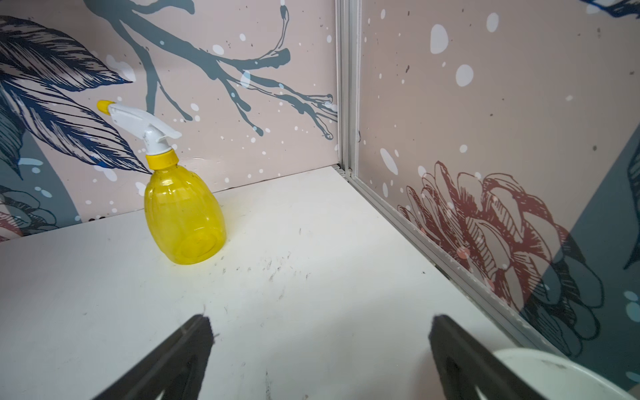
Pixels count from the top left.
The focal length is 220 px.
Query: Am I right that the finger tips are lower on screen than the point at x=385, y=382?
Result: no
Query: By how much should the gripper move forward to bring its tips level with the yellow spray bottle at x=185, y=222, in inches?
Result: 6.9
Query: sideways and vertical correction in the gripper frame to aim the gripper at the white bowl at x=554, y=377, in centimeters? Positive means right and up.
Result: (15.0, -7.4)
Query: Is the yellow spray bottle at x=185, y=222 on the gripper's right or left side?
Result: left
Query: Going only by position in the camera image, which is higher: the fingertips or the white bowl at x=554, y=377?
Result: the fingertips
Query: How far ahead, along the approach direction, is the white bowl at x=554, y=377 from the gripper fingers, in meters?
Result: 0.020
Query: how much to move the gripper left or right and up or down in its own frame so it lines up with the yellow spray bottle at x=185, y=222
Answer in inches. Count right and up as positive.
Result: (-6.8, -2.5)
